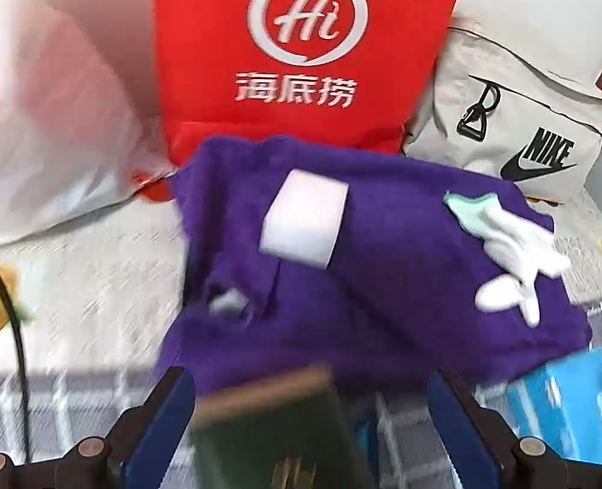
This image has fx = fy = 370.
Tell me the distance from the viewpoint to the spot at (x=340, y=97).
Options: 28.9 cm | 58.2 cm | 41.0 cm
28.9 cm
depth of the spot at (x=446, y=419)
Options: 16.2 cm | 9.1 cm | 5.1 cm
9.1 cm
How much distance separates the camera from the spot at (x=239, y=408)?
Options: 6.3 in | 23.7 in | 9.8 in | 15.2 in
6.3 in
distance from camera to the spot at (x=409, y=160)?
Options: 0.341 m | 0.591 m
0.341 m
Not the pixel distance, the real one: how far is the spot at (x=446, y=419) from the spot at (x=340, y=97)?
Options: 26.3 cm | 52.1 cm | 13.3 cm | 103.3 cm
26.3 cm
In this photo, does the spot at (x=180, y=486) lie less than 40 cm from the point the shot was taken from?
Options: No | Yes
Yes
